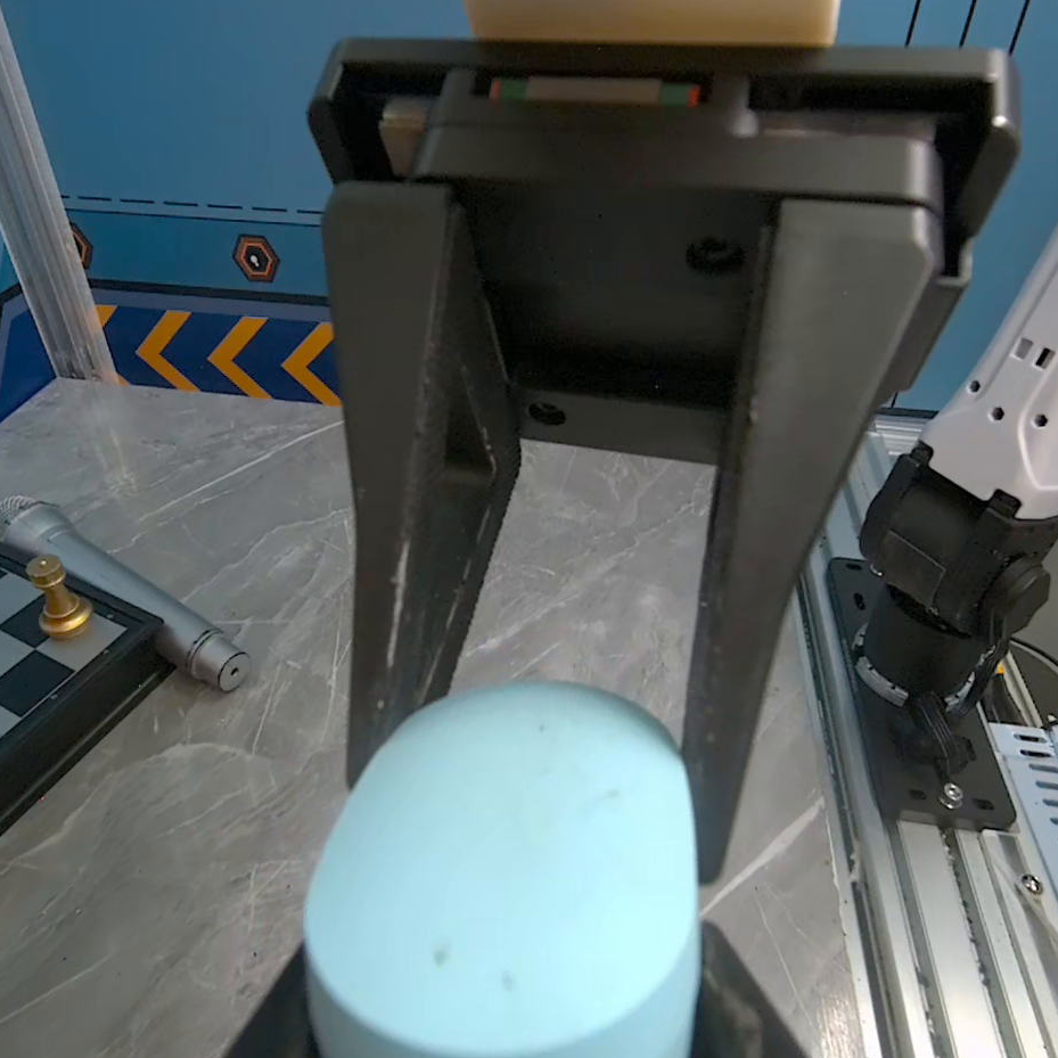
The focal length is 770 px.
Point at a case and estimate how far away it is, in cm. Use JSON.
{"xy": [501, 808], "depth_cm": 8.2}
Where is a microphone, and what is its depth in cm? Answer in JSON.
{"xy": [108, 588], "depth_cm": 49.4}
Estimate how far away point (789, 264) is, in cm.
9.5
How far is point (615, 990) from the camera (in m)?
0.07
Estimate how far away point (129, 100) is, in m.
0.68
